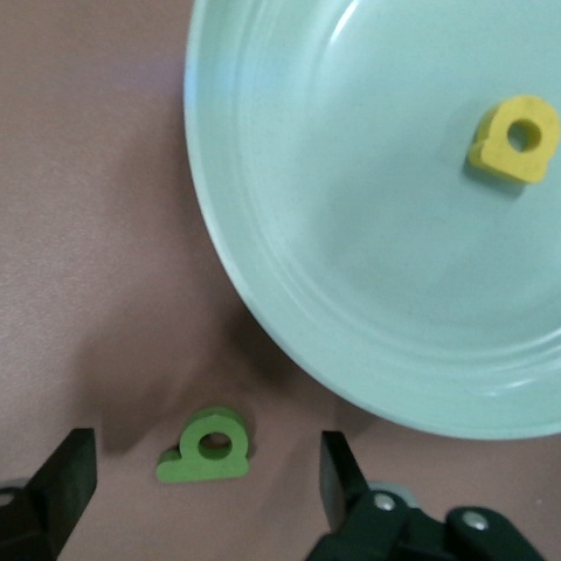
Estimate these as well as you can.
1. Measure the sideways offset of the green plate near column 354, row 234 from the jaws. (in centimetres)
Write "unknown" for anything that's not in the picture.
right by 4.8
